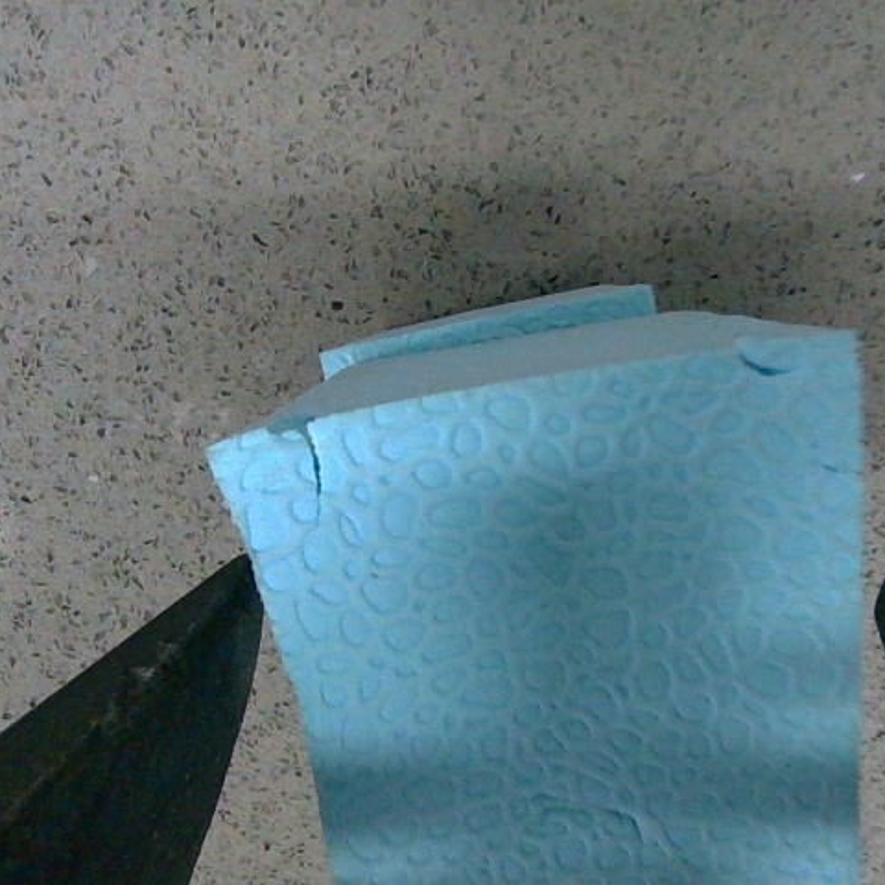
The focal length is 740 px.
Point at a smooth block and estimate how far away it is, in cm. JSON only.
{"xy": [555, 557], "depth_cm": 7.1}
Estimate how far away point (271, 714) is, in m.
0.203
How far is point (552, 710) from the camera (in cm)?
7.3
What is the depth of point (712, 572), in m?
0.071
